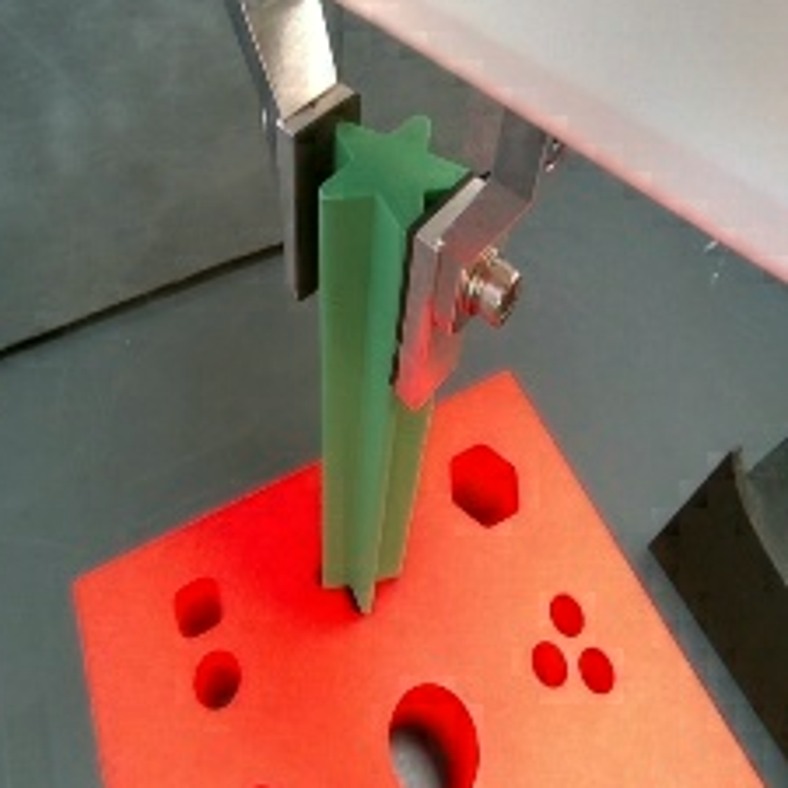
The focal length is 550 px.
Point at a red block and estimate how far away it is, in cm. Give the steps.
Location: (569, 719)
Endpoints: (82, 623), (660, 623)
Span in the image = 660 - 82 = 578 px
Actual span ≈ 24.7 cm
Depth = focal length · actual span / span in the image = 550 · 24.7 / 578 = 23.5 cm
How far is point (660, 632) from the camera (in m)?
0.236
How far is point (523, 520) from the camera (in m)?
0.258
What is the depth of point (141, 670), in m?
0.220
